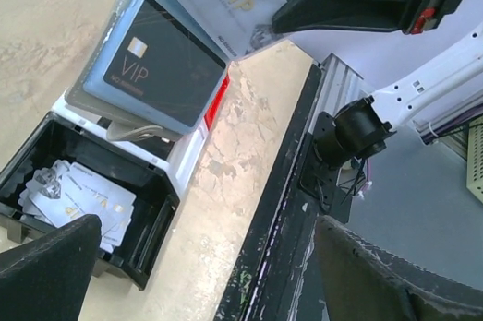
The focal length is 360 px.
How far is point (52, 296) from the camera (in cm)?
10.6
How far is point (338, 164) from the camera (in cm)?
63.7
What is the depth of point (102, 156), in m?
0.413
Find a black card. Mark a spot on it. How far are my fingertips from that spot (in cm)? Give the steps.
Where the fingertips would meet: pixel (208, 224), depth: about 14.8 cm
Black card: pixel (161, 65), depth: about 22.1 cm
Forward = object depth - fingertip depth = 22.1 - 14.8 = 7.3 cm
Right of the fingertips: about -3.3 cm
Down from the fingertips: about -8.5 cm
Total distance = sqrt(forward^2 + right^2 + down^2) = sqrt(7.3^2 + (-3.3)^2 + (-8.5)^2) = 11.7 cm
